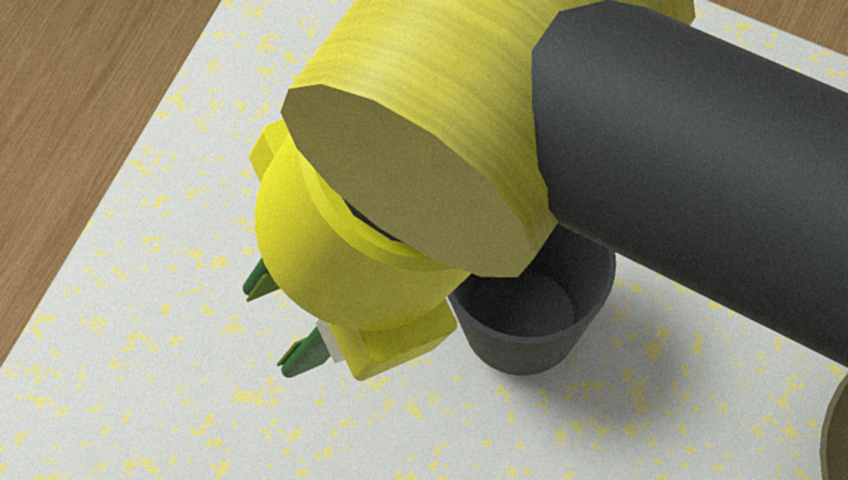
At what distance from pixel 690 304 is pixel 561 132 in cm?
53.3

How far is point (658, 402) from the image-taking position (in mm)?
998

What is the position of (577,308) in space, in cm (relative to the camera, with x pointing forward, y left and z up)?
(100.5, -7.6, -3.4)

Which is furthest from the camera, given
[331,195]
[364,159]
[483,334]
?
[483,334]

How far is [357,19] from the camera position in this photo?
0.520 metres

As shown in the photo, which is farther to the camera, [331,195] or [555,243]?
[555,243]

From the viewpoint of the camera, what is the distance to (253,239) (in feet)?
3.398

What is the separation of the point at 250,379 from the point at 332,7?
8.53 inches

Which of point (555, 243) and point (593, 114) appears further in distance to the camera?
point (555, 243)

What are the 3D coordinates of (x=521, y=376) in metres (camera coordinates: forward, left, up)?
(1.004, -0.048, -0.068)

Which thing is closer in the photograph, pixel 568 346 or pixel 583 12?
pixel 583 12

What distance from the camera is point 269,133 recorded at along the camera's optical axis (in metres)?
0.678

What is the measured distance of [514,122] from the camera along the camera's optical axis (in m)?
0.500

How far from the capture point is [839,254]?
462 mm

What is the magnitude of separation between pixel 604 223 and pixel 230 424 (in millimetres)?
520

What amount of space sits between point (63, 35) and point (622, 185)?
5.612 feet

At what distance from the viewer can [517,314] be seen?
1.013 metres

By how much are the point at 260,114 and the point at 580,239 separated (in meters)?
0.196

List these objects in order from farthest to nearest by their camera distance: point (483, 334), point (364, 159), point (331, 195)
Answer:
1. point (483, 334)
2. point (331, 195)
3. point (364, 159)

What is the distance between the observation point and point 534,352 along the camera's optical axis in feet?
3.116

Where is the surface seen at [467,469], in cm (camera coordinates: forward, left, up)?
(98.5, -2.1, -11.2)

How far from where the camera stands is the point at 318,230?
60.5cm
